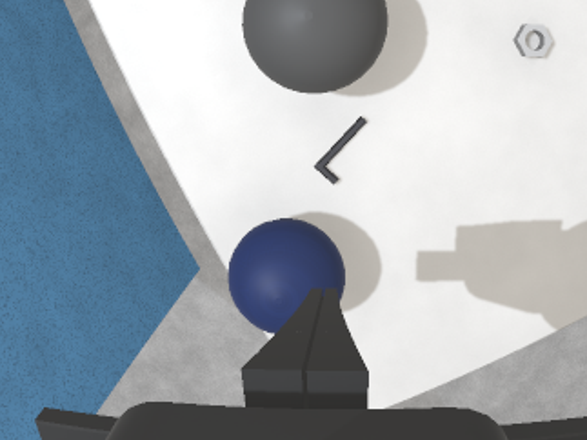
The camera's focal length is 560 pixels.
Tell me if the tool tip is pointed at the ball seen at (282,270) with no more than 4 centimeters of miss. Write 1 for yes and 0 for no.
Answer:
1
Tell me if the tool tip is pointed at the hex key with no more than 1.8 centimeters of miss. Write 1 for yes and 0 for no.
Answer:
0
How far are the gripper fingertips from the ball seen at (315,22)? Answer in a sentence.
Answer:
The gap between the jaw tips and the ball seen at (315,22) is about 10.7 centimeters.
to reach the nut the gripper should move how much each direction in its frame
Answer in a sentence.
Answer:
The TCP reaches the nut after a tool-frame translation of 10.3 centimeters to the right, 8.8 centimeters up and 11.5 centimeters forward.
